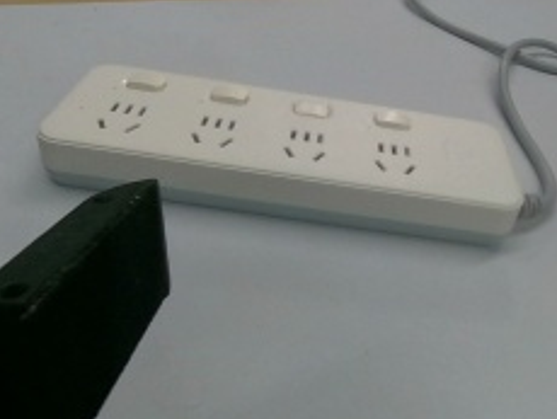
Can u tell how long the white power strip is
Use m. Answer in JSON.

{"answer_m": 0.217}

